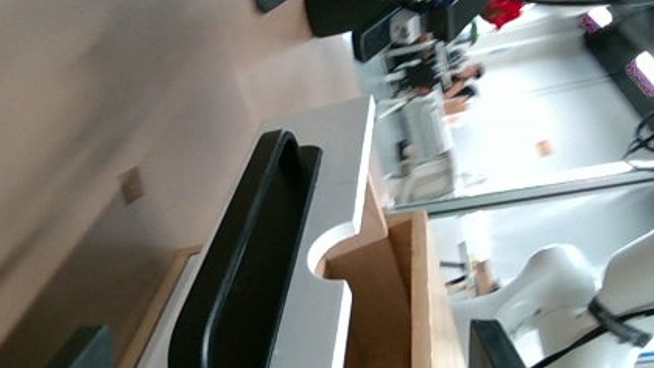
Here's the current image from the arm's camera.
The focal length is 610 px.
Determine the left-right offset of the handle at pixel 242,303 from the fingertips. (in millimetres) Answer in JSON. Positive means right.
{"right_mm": -24}
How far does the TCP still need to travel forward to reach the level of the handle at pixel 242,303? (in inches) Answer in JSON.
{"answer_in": 2.6}
